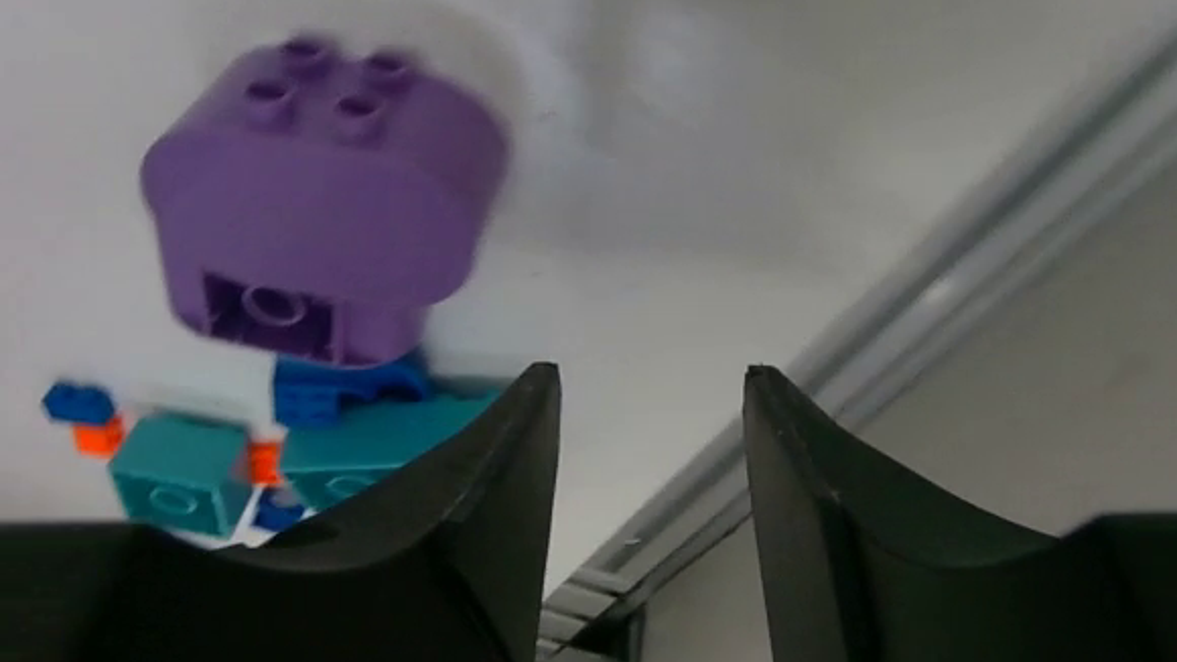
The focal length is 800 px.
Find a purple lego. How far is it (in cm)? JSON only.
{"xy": [321, 189], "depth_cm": 14.4}
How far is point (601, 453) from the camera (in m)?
0.247
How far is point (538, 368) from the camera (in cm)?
14.3
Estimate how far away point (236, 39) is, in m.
0.159
